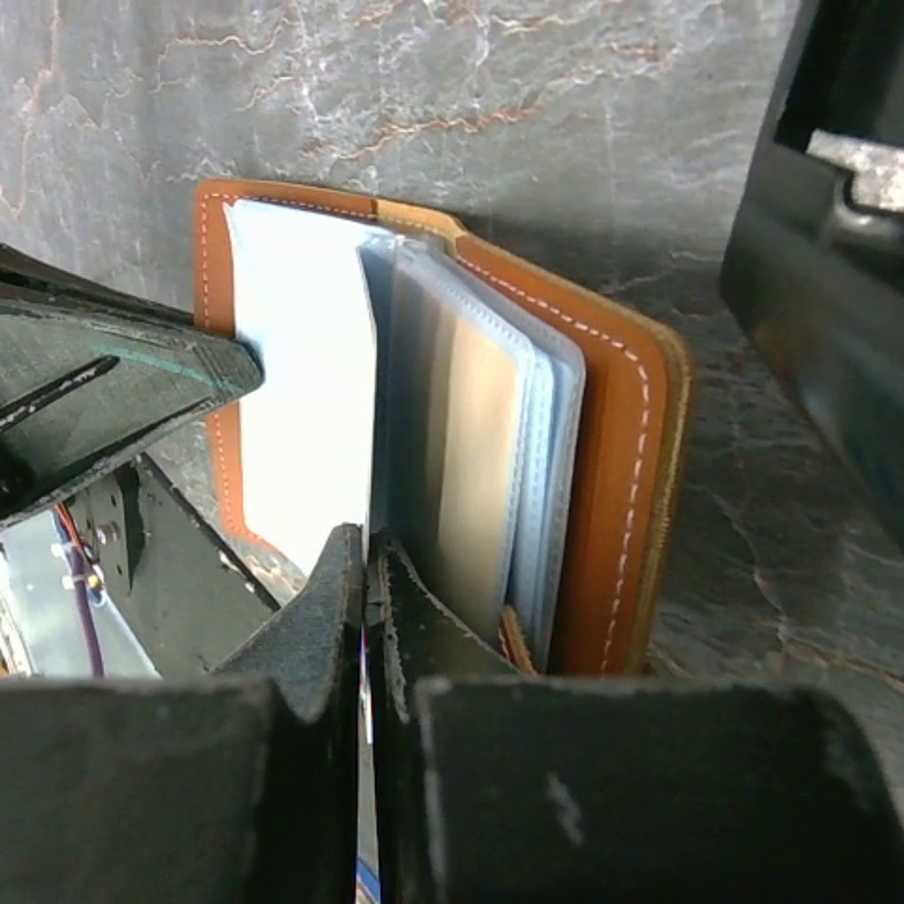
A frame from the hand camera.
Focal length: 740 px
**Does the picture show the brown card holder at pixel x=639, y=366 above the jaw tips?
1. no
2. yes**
2. yes

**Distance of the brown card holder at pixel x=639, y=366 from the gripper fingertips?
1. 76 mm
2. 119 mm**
1. 76 mm

